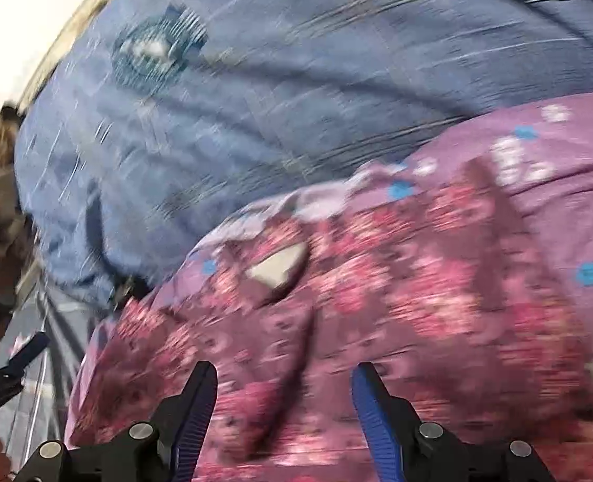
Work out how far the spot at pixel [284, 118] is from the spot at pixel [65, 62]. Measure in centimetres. 42.5
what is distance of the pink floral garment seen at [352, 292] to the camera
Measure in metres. 0.236
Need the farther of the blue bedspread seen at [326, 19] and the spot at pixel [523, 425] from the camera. blue bedspread seen at [326, 19]
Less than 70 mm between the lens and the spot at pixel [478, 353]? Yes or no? No.
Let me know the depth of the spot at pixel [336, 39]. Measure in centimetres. 27.5
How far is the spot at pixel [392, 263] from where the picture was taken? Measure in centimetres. 23.3
